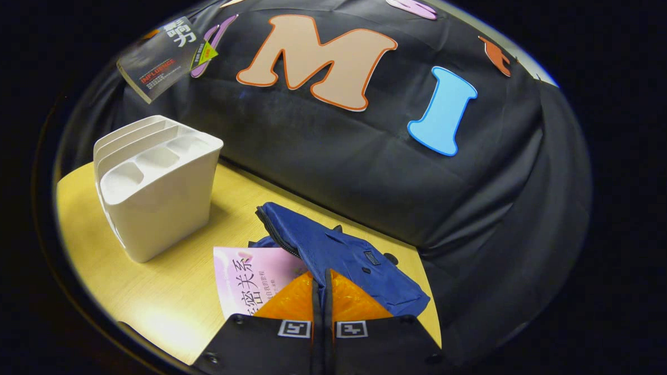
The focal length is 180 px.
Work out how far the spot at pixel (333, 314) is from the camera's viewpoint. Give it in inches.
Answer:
approximately 2.9 in
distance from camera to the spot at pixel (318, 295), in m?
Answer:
approximately 0.093 m
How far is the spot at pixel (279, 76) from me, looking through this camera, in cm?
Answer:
approximately 39.0 cm
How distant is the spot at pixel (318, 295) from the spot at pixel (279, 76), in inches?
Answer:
approximately 21.3 in
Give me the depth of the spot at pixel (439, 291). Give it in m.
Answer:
approximately 0.592 m
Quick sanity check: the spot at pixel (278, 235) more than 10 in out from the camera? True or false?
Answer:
false
